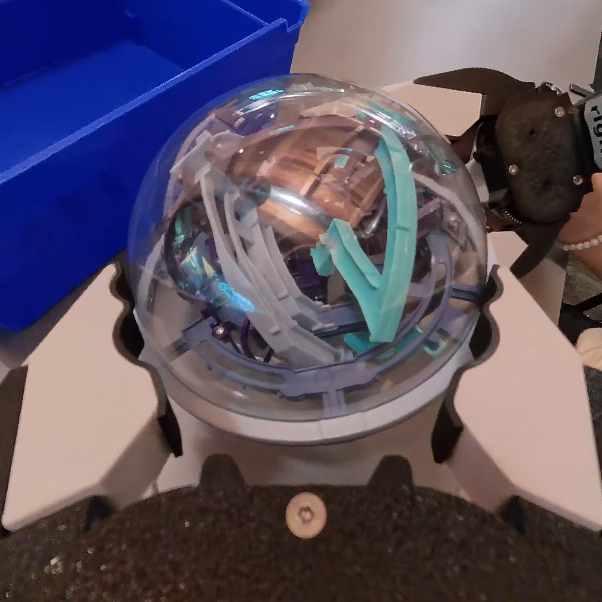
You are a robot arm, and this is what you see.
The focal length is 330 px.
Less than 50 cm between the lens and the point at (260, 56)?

yes

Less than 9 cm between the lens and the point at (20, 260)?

no

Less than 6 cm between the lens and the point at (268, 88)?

no

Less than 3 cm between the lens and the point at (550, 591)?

no

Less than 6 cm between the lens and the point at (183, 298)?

no

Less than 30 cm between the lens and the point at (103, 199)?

yes

